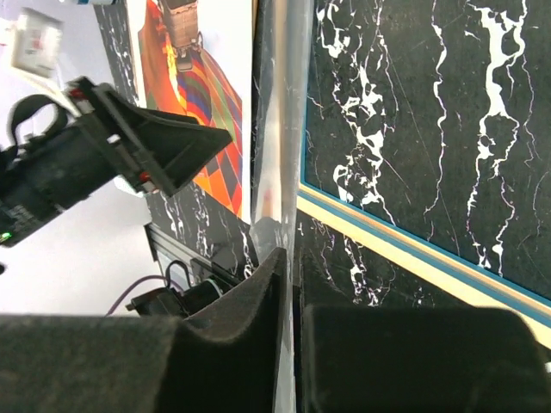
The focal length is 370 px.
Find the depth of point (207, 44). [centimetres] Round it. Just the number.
44
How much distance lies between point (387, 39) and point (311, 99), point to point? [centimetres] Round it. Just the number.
10
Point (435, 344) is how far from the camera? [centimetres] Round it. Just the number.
3
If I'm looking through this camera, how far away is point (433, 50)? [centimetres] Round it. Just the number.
24
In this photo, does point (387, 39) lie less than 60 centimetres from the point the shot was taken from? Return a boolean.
True
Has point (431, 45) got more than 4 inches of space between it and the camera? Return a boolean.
True
